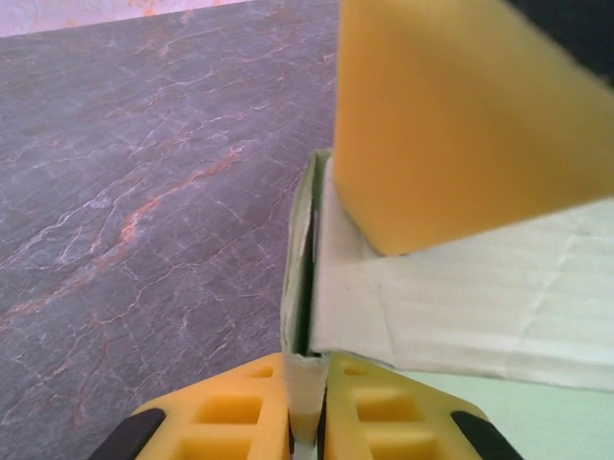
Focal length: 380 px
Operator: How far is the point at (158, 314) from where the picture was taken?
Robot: Maybe 15.8 cm.
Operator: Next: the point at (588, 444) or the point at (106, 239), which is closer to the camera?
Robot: The point at (588, 444) is closer.
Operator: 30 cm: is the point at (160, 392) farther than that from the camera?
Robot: No
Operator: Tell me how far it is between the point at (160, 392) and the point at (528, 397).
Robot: 13.4 cm
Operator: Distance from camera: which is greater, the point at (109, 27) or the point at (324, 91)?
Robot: The point at (109, 27).
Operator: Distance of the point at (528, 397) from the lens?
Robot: 13.7 cm, roughly.
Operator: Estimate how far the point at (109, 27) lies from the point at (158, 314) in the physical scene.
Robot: That's roughly 32.0 cm.
